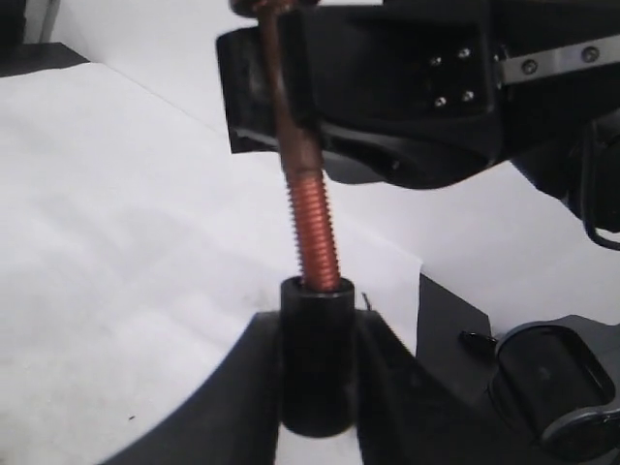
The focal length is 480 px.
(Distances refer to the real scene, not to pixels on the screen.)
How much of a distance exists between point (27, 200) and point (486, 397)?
42.3cm

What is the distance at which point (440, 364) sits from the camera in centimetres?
50.8

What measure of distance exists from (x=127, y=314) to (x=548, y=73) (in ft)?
1.159

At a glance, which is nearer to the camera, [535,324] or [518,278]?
[535,324]

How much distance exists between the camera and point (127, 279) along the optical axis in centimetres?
41.6

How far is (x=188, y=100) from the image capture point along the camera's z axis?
64.1 cm

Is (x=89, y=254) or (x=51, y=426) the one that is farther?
(x=89, y=254)

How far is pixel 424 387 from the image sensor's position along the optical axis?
3.20 inches

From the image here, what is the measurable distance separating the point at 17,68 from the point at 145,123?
0.155 meters

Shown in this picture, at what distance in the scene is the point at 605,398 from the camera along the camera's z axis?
297 millimetres

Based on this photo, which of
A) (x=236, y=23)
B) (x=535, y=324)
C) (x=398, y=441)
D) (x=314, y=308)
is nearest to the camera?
(x=398, y=441)

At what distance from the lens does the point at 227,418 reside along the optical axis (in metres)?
0.072

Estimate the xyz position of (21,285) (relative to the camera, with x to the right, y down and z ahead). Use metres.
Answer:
(-0.217, 0.055, 0.364)

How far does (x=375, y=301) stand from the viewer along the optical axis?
0.534 meters

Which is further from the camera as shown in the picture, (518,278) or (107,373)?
(518,278)

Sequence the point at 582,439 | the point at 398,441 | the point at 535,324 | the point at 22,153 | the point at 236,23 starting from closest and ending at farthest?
1. the point at 398,441
2. the point at 582,439
3. the point at 535,324
4. the point at 22,153
5. the point at 236,23

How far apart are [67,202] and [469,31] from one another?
16.51 inches

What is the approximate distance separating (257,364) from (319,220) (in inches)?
1.34

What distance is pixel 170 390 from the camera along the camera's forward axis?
1.167 feet

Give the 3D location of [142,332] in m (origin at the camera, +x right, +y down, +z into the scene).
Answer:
(-0.134, 0.096, 0.383)

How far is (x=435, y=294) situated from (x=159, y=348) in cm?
37.0

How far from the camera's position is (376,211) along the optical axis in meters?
0.629

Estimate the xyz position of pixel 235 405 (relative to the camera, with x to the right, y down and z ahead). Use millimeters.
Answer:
(-12, 31, 76)
